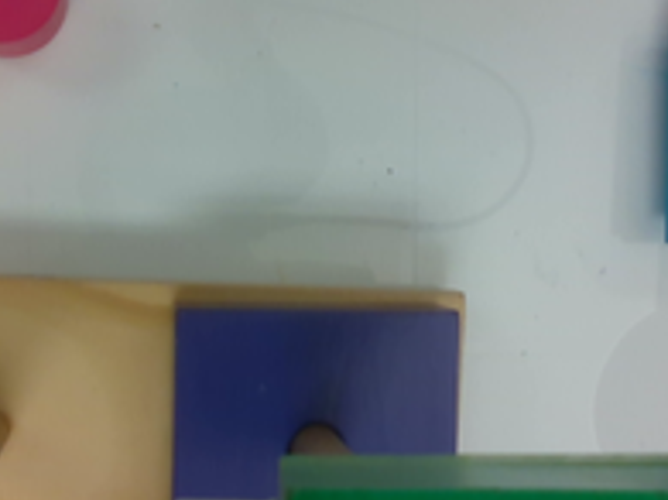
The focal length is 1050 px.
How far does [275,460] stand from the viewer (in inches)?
11.35

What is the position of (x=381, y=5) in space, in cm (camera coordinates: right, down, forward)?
(1.5, -7.6, 32.7)

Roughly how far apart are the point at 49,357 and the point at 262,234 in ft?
0.244

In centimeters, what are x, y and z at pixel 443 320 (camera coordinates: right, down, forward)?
(3.0, 2.0, 29.4)

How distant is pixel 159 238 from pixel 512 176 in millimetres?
112

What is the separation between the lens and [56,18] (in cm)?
29.6

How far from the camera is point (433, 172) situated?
0.331 m

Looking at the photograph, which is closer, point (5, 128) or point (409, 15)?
point (5, 128)

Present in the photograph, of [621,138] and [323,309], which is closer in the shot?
[323,309]

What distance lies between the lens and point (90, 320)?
29.5 centimetres

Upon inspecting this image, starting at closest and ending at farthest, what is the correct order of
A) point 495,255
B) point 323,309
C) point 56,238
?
point 323,309 → point 56,238 → point 495,255

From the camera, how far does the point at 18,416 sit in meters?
0.292

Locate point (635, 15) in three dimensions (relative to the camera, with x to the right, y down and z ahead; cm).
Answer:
(9.4, -7.4, 34.1)

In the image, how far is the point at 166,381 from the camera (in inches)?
11.75

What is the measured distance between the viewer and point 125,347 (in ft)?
0.972

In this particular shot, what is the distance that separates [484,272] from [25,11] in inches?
6.25

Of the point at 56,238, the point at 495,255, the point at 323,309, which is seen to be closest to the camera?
the point at 323,309

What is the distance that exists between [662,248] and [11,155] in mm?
205

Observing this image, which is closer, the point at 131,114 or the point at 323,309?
the point at 323,309

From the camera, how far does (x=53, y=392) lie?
11.55 inches

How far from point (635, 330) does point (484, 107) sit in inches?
3.39

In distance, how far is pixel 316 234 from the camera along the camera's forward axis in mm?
326

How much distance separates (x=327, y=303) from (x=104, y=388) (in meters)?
0.069
